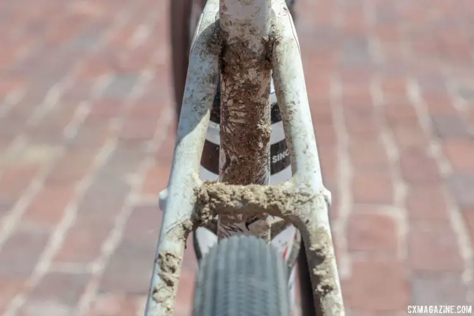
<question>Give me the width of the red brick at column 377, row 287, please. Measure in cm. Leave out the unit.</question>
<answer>10.0</answer>
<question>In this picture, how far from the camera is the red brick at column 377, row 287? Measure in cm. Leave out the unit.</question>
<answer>124.3</answer>
